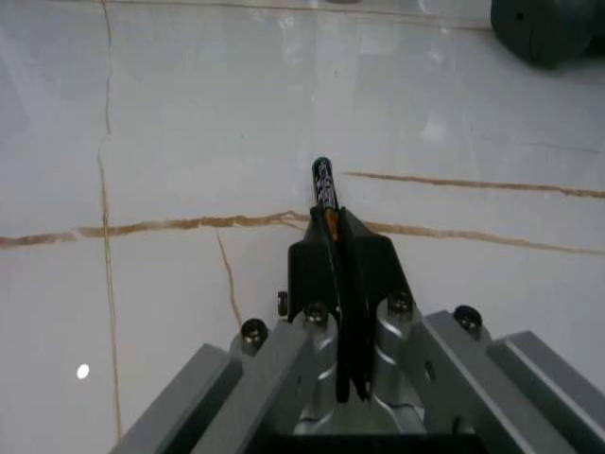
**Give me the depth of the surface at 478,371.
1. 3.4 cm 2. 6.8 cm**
2. 6.8 cm

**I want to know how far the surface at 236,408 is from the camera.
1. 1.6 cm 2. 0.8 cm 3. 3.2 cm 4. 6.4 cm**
4. 6.4 cm

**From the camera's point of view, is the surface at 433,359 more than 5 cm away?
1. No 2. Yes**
2. Yes

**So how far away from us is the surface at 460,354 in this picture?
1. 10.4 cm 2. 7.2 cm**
2. 7.2 cm

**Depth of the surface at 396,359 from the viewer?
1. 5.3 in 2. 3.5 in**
2. 3.5 in

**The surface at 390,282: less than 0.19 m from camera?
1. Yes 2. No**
1. Yes

